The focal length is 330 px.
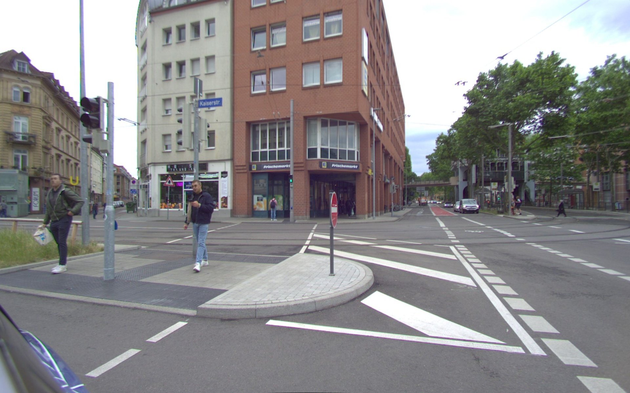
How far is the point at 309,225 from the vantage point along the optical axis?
20725 mm

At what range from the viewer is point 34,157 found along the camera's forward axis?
122 ft

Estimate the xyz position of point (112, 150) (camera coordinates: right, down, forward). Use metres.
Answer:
(-3.58, -0.80, 5.92)

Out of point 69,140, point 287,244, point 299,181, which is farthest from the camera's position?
point 69,140

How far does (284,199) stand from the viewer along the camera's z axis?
86.6 feet

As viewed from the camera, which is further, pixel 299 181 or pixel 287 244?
pixel 299 181

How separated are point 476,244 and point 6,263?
40.1 ft

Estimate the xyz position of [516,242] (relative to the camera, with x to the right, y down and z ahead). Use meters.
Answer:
(6.84, 1.53, 10.83)

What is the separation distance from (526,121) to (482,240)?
25.9m

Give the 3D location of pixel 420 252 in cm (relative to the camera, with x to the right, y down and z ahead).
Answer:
(290, 147, 862)

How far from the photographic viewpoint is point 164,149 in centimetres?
2799

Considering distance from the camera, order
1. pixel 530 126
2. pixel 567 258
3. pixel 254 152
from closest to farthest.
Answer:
pixel 567 258
pixel 254 152
pixel 530 126

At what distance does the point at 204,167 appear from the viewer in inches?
1031

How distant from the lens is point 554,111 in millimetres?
33048

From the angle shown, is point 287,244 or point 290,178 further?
point 290,178

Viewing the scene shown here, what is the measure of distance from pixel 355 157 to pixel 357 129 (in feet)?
7.31

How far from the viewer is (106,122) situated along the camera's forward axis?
582 cm

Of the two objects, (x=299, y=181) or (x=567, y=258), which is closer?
(x=567, y=258)

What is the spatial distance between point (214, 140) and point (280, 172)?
9.01 metres

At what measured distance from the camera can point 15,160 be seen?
41782 mm

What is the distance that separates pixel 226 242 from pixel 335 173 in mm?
15554

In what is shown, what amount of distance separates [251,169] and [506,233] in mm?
17617

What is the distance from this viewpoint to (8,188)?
1218 inches
